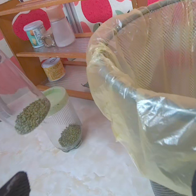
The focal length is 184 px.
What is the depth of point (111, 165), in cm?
39.1
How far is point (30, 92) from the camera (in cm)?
25.6
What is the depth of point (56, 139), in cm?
41.6
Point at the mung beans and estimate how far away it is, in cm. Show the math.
Position in the image: (32, 115)
Edges: (24, 108), (40, 123)
Size in the image = √((40 - 24)² + (123 - 108)²) = 22 px
Actual size ≈ 3.1 cm
Distance from the camera = focal length · actual size / size in the image = 184 · 3.1 / 22 = 25.9 cm
